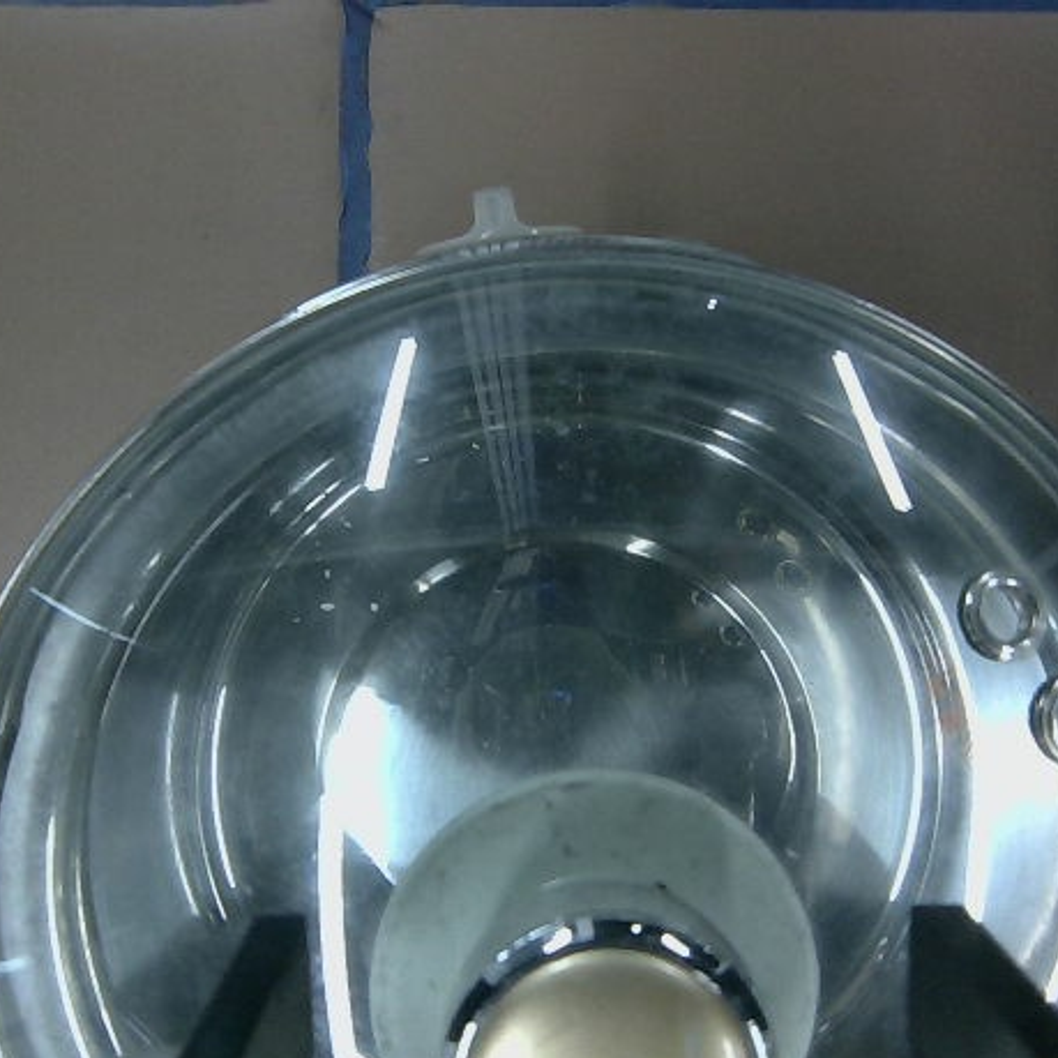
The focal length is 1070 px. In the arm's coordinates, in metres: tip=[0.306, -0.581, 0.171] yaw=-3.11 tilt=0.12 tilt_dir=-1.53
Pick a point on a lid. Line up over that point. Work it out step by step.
Lid: at (542, 505)
Spot straight below the gripper: (602, 939)
Error right in the picture ≈ -0.006 m
Error up in the picture ≈ 0.071 m
Picture right, in the arm's axes = (cos(yaw), sin(yaw)) = (cos(-3.11), sin(-3.11)) = (-1.000, -0.032)
Picture up, in the arm's axes = (-sin(yaw), cos(yaw)) = (0.032, -1.000)
Move = error right * picture right + error up * picture up = -0.006 * (-1.000, -0.032) + 0.071 * (0.032, -1.000) = (0.008, -0.071) m
New position = tip + move = (0.306, -0.581) + (0.008, -0.071) = (0.314, -0.652) m
Length of the move = sqrt(0.008^2 + (-0.071)^2) = 0.071 m
Lined up to begin with (within 0.02 m)? 0.071 >= 0.02, so no
